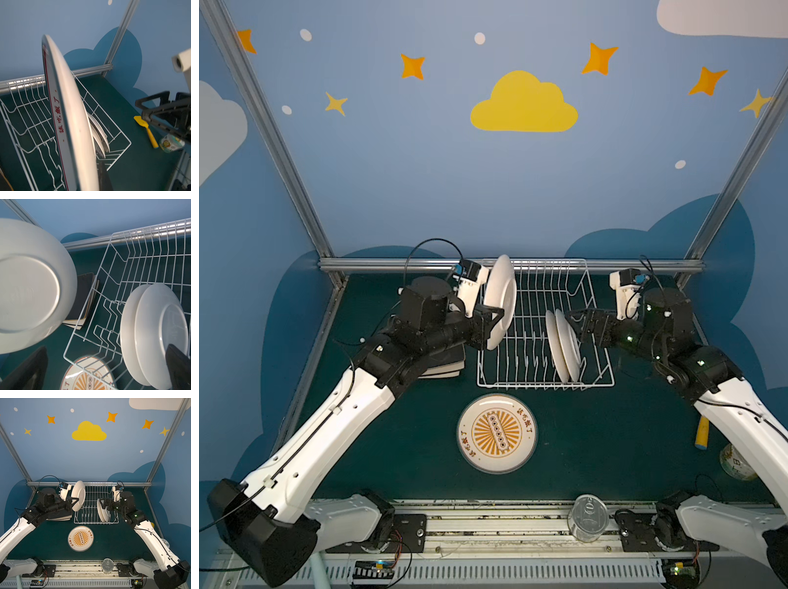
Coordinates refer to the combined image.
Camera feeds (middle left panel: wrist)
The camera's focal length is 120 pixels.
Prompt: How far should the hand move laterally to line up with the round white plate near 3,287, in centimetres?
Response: 14.2cm to the left, more or less.

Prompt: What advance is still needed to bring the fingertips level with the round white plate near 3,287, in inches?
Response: Roughly 3.7in.

